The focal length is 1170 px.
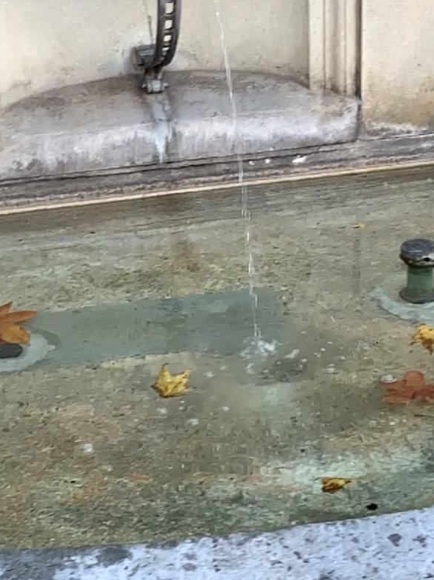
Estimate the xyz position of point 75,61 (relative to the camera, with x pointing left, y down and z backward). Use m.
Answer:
(0.31, -0.50, -2.56)

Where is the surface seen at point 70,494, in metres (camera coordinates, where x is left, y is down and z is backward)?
(0.19, 0.26, -1.53)

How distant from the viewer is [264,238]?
2.71 meters

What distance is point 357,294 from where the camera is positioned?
278 centimetres

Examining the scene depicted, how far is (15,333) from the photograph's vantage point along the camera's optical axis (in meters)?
2.63

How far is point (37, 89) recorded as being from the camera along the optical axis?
2.54m

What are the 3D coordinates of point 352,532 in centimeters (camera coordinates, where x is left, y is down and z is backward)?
(-15, 27, -136)

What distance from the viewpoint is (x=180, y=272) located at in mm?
2669

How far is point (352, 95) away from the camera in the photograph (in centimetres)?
264

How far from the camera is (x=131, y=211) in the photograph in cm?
263

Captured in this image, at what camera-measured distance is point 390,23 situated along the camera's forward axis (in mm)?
2572

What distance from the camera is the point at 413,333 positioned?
1.98 meters
